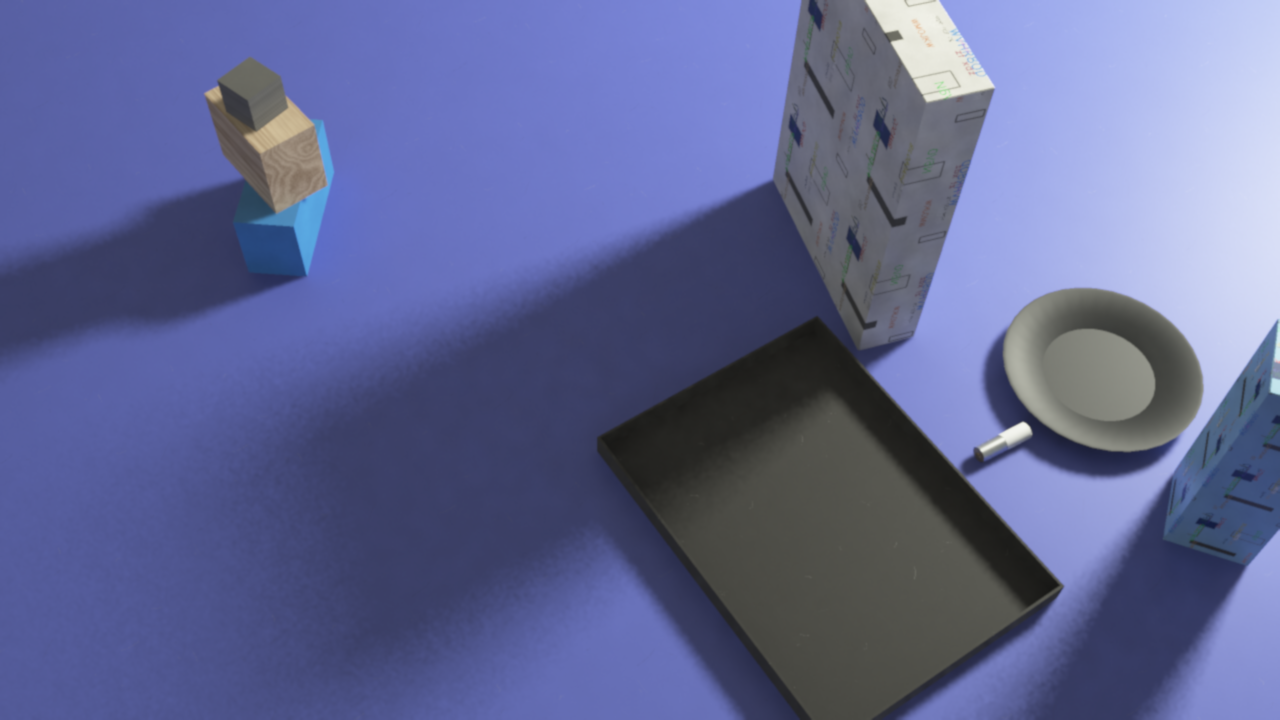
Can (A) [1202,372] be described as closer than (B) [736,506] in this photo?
No

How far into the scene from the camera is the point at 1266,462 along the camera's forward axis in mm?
996

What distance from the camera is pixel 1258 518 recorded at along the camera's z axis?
3.442 ft

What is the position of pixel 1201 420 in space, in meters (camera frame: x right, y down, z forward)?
(0.474, 0.051, 1.179)

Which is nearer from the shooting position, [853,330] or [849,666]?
[849,666]

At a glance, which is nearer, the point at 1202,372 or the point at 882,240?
the point at 882,240

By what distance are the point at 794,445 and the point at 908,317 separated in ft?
0.501

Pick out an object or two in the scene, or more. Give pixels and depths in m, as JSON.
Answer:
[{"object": "plate", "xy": [1103, 369], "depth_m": 1.201}, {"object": "block", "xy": [272, 153], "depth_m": 1.137}]

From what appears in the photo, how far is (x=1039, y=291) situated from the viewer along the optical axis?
1253 mm

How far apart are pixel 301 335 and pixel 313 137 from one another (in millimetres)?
170

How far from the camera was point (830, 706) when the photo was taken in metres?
1.022

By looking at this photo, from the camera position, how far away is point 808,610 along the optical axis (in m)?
1.065

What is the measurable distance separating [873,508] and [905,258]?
0.201 metres

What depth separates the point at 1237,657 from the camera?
105.7 cm

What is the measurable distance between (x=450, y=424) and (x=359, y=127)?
353 mm

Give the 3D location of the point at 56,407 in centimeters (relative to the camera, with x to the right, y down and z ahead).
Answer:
(-48.1, 3.9, 115.2)

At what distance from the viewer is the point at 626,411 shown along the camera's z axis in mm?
1166

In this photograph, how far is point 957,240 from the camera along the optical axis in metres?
1.284
